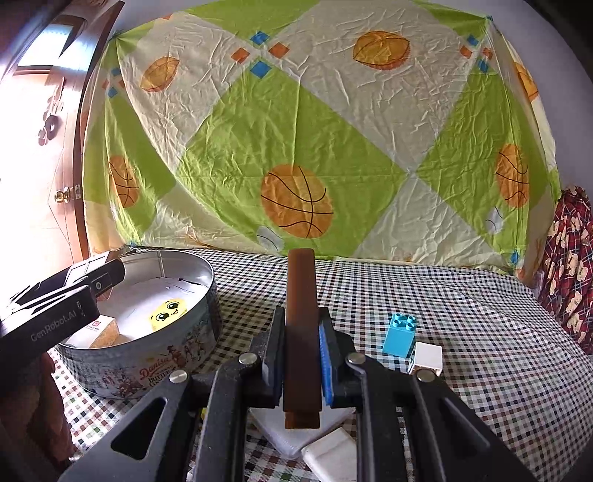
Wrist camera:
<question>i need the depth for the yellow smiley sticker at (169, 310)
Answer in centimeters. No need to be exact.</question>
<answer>24 cm</answer>
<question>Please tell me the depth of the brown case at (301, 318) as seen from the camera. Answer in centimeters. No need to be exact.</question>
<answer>10 cm</answer>
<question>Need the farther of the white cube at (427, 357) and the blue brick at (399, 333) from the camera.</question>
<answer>the blue brick</answer>
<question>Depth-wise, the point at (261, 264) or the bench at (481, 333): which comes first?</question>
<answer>the bench at (481, 333)</answer>
